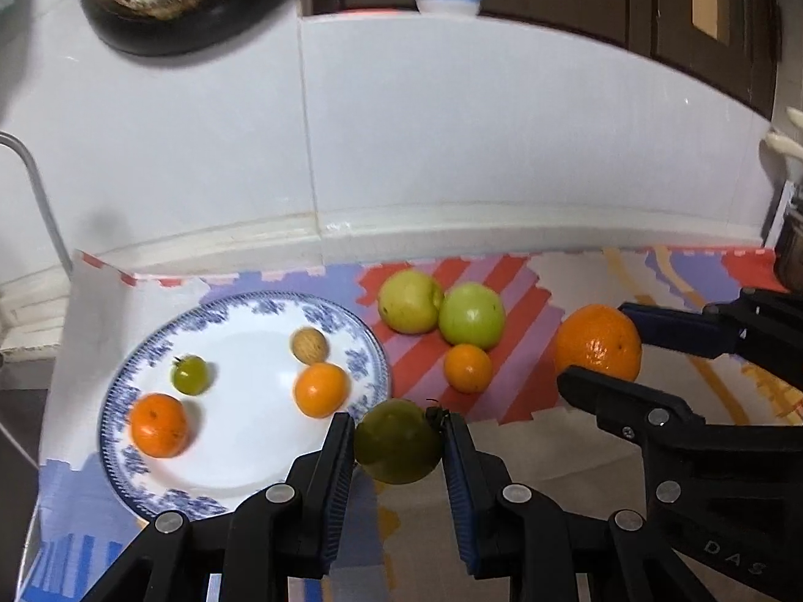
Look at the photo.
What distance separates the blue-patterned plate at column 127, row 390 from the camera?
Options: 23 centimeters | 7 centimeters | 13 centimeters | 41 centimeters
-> 23 centimeters
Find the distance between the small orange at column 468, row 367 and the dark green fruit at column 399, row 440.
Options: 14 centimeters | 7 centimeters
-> 14 centimeters
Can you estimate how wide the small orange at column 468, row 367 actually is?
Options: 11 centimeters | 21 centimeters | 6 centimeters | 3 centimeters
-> 3 centimeters
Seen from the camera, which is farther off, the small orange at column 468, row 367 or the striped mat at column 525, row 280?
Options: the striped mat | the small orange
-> the striped mat
